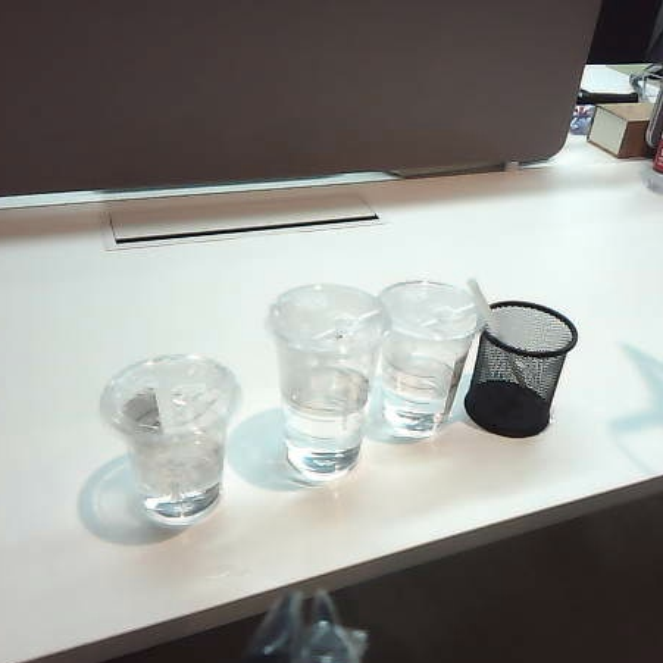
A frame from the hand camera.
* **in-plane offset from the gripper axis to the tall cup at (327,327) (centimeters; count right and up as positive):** [-2.7, -14.3]
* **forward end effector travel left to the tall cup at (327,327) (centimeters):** 37.9
